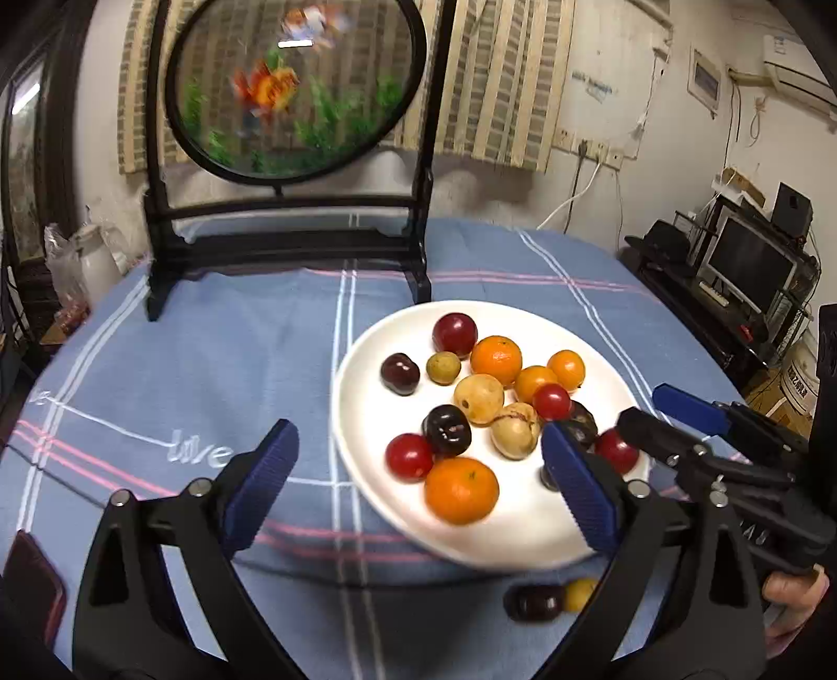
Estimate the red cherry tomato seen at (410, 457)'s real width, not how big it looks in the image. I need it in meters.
0.029 meters
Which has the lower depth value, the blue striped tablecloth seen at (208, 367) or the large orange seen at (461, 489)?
the large orange
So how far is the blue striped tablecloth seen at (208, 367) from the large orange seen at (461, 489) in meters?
0.239 meters
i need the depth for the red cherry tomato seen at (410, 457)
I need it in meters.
0.180 meters
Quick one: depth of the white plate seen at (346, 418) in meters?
0.204 meters
